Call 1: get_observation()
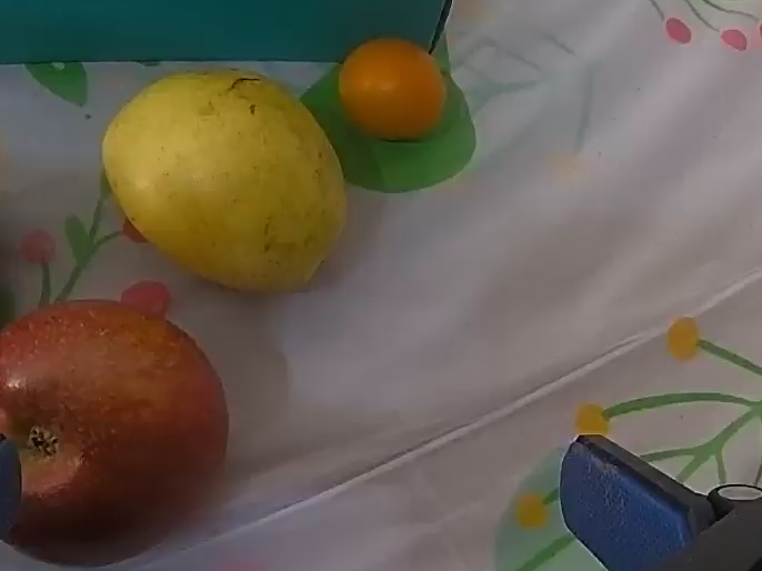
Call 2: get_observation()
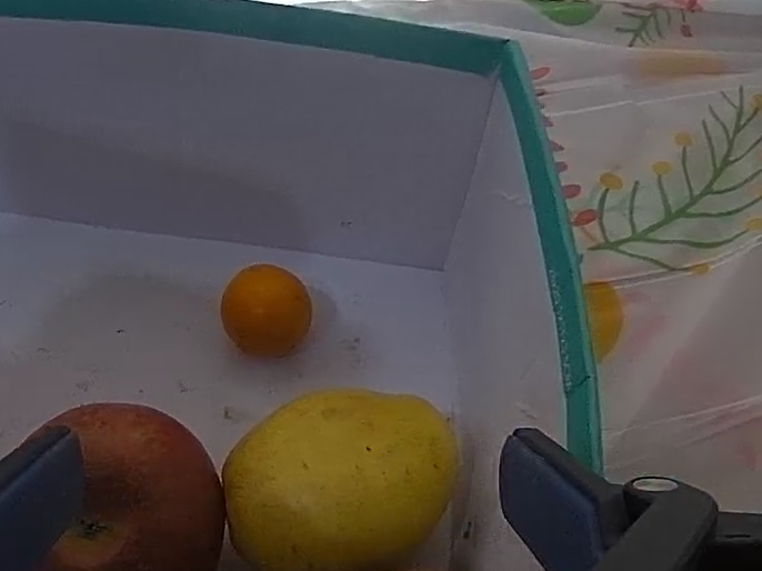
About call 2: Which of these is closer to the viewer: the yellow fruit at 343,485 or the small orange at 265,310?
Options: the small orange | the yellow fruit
the yellow fruit
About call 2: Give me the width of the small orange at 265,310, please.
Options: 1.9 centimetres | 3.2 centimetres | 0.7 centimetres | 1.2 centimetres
3.2 centimetres
